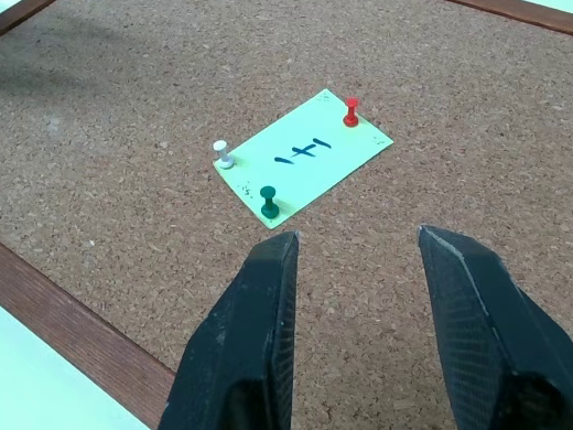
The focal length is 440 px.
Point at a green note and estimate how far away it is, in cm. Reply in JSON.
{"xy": [301, 160], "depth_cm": 20.6}
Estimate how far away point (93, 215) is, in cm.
19.6
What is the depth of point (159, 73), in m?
0.247
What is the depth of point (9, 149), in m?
0.222
